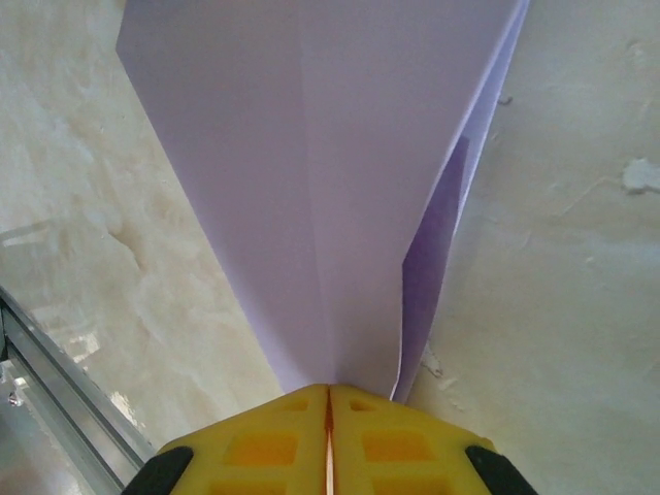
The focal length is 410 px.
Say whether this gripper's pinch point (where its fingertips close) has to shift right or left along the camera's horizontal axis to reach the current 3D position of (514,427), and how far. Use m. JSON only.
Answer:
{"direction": "right", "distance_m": 0.032}

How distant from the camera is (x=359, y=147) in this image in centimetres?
7.9

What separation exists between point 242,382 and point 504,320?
3.11 inches

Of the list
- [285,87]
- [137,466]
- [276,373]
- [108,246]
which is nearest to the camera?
[285,87]

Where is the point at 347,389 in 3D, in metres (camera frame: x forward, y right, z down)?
(0.086, 0.004, 0.029)

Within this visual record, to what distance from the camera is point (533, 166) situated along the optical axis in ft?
0.201

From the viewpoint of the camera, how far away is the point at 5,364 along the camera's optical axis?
0.292 metres

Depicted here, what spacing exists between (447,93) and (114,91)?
11.6 cm

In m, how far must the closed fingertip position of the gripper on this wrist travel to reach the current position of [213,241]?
0.055

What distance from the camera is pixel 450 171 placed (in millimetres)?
69

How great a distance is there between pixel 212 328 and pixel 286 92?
7.3 centimetres

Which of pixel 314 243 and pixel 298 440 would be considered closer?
pixel 298 440

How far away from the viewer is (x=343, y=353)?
9.1 cm

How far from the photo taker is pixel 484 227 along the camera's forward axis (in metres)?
0.068

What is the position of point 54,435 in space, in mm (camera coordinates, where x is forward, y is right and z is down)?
(243, -167, 111)

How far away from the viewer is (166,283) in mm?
135

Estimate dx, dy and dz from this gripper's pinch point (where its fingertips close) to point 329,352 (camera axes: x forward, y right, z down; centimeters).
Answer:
(0.1, -0.1, -1.2)

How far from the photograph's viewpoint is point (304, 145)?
0.087m

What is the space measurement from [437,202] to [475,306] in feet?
0.064

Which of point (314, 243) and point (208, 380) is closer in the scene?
point (314, 243)

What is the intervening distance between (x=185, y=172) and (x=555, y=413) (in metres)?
0.107

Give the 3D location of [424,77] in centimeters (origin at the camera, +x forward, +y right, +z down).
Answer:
(6.8, 1.6, -2.9)

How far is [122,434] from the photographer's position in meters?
0.185

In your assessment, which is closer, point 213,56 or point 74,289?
point 213,56

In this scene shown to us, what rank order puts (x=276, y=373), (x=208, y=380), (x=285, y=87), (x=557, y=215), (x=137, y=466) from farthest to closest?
1. (x=137, y=466)
2. (x=208, y=380)
3. (x=276, y=373)
4. (x=285, y=87)
5. (x=557, y=215)

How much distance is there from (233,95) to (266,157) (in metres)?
0.018

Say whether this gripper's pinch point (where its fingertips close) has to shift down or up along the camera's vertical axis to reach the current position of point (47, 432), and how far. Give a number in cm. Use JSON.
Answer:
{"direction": "down", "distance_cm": 7.6}
